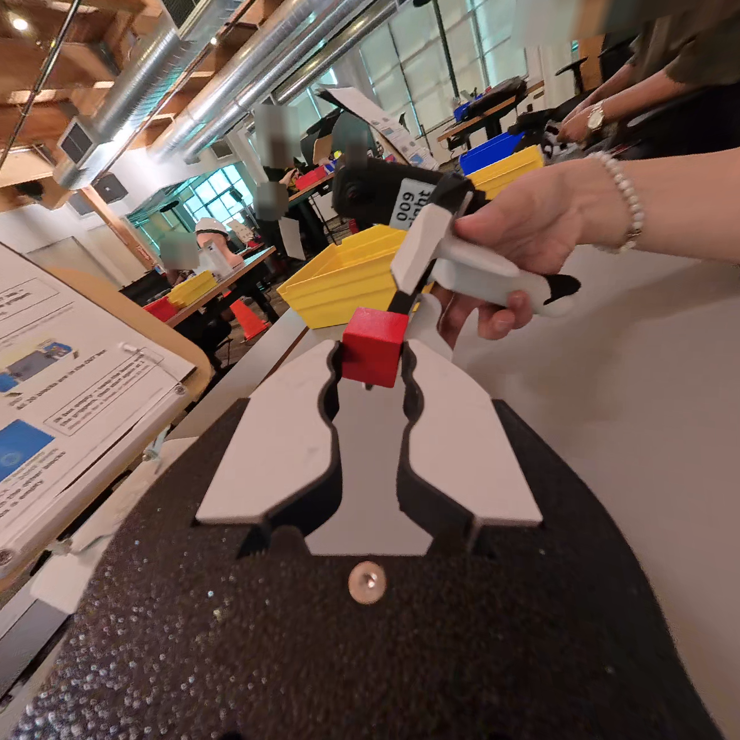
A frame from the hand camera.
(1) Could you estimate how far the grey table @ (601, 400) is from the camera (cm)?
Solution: Roughly 23.3 cm.
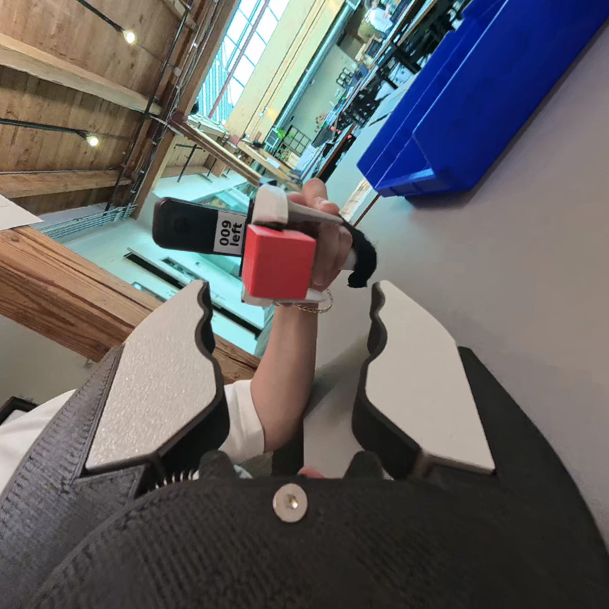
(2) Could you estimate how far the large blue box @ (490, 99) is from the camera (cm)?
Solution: Roughly 32.2 cm.
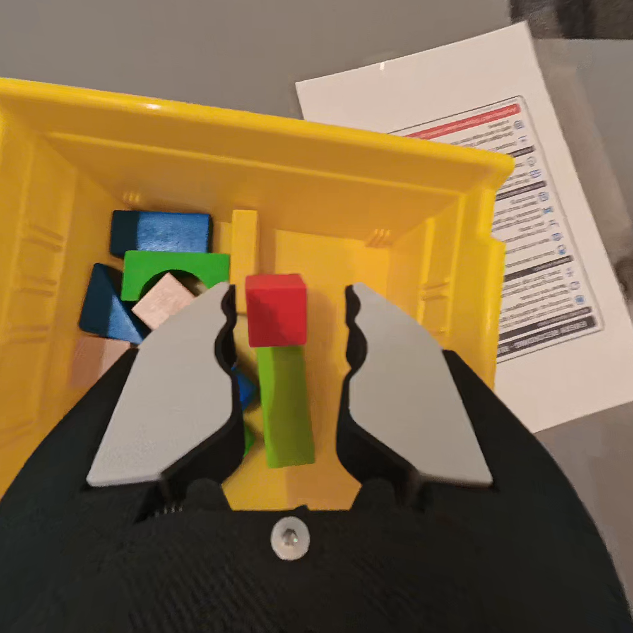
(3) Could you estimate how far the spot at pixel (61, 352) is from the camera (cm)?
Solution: Roughly 16.9 cm.
